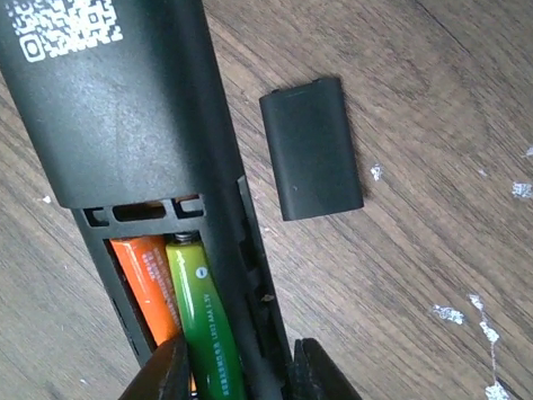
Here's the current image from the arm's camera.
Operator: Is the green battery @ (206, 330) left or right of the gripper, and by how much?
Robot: I'd say 1.0 cm left.
